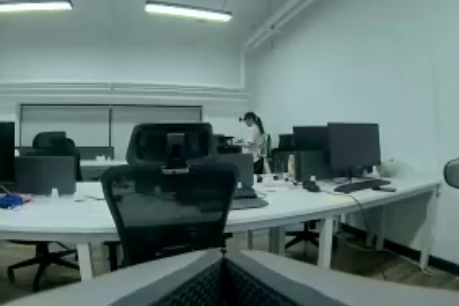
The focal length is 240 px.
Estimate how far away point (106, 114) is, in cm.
452.7
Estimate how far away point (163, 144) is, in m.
0.874
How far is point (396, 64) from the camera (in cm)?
205.7
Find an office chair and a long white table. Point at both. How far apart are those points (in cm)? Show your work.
Office chair: pixel (171, 207), depth ~ 90.0 cm
Long white table: pixel (10, 218), depth ~ 86.4 cm
Offset across the image ~ 76.1 cm
Depth offset = 90.0 - 86.4 = 3.6 cm
Distance = sqrt(offset across the image**2 + depth offset**2) = sqrt(76.1**2 + 3.6**2) = 76.2 cm
